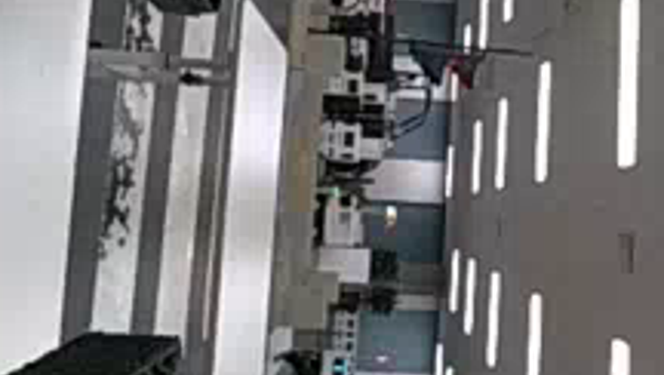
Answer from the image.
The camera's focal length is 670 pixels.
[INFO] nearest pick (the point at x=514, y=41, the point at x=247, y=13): point at x=247, y=13
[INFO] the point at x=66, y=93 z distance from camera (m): 0.63
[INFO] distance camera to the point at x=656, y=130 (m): 3.89
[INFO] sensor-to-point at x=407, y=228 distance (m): 13.22
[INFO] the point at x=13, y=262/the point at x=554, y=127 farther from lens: point at x=554, y=127
